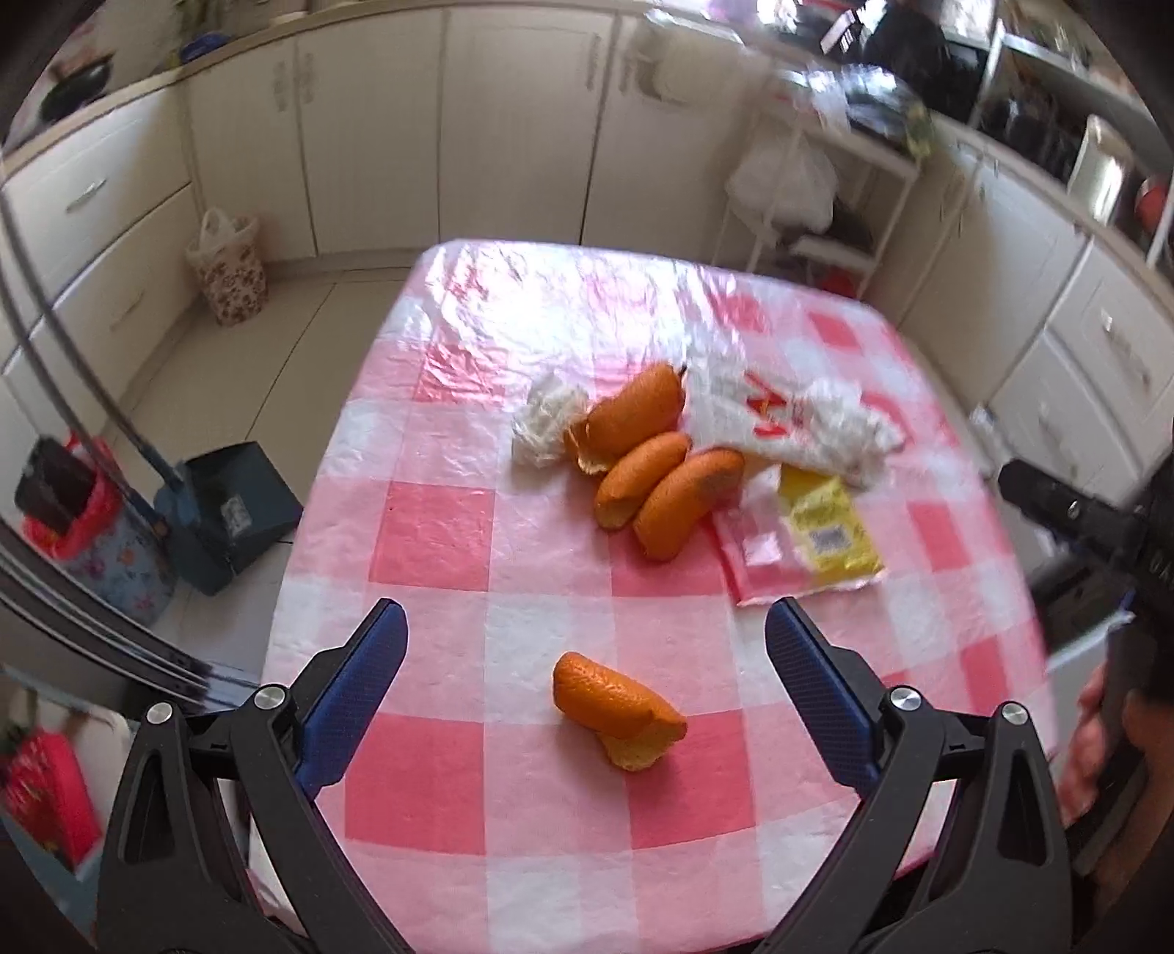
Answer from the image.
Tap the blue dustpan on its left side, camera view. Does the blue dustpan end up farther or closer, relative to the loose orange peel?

Closer.

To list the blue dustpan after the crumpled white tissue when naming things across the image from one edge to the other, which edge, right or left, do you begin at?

Right.

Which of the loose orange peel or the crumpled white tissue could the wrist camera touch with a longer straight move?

The crumpled white tissue.

